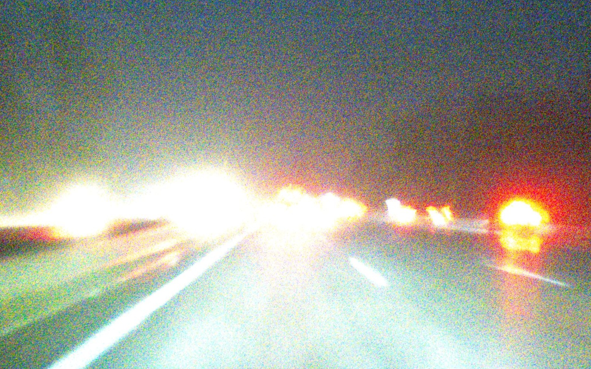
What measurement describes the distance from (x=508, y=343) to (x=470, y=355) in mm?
1068

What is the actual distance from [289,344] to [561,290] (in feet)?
23.5

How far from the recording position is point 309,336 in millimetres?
7515

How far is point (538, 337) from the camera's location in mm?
7708

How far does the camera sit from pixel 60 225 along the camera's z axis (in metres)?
14.9

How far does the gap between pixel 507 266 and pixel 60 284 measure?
37.6ft

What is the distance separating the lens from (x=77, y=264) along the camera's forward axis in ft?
34.0

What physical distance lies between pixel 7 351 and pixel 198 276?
7.19 meters

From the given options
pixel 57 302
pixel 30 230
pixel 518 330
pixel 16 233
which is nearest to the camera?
pixel 518 330

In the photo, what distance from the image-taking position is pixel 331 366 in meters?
6.21

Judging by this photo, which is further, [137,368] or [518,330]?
[518,330]

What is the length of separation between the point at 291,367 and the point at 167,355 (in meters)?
1.31

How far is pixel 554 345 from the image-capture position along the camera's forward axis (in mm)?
7274

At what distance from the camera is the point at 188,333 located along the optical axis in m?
7.87

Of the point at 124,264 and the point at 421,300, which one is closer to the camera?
the point at 421,300

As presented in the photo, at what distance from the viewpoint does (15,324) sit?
24.6ft

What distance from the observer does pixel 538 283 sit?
42.2 feet

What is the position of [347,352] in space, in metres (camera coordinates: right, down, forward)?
(0.55, 1.69, 6.82)

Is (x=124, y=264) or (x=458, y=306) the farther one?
(x=124, y=264)

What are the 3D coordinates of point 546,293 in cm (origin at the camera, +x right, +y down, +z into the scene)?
(457, 189, 1171)

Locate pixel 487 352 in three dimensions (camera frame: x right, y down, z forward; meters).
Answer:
(2.09, 1.74, 7.00)

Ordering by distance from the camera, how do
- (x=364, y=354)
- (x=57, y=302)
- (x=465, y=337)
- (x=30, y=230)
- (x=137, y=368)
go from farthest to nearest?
1. (x=30, y=230)
2. (x=57, y=302)
3. (x=465, y=337)
4. (x=364, y=354)
5. (x=137, y=368)

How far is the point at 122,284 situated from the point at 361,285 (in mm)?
4666
